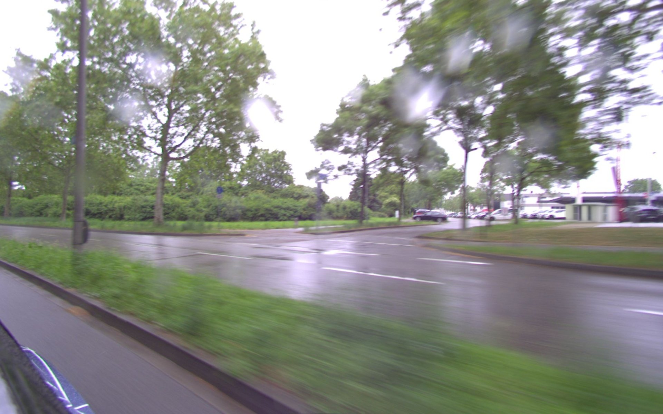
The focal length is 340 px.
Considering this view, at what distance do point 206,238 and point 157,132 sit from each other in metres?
12.7

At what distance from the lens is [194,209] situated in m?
41.9

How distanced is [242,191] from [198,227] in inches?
1285

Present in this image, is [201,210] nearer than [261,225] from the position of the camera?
No

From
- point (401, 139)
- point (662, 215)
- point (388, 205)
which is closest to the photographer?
point (401, 139)

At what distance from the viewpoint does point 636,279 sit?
6856 millimetres

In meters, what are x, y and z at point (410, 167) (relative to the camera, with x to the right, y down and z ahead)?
(7.80, -3.51, 32.05)

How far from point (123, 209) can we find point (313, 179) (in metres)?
30.4

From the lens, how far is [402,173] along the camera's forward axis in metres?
34.1

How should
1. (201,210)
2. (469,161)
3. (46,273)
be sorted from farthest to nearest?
(201,210)
(469,161)
(46,273)

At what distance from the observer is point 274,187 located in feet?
184

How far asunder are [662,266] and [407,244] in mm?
8372

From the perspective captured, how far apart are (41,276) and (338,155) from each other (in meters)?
22.6

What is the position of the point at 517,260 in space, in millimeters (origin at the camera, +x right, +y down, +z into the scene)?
(5028, 1403, 9060)

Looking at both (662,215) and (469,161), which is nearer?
(469,161)

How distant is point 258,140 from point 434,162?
15637 mm

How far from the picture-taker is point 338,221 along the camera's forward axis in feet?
129

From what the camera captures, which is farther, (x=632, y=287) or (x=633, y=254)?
(x=633, y=254)

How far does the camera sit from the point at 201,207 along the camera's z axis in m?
41.3

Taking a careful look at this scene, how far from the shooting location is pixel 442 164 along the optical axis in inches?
1242

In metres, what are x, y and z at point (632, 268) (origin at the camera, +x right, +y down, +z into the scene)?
(6.35, 1.28, 7.14)

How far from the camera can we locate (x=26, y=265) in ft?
27.6

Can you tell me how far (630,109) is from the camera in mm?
11969
